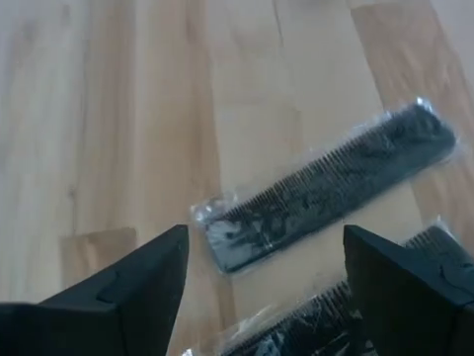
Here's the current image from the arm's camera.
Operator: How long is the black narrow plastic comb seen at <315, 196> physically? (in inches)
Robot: That's around 5.1 inches.
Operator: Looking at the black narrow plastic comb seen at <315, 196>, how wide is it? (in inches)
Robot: I'd put it at 1.2 inches.
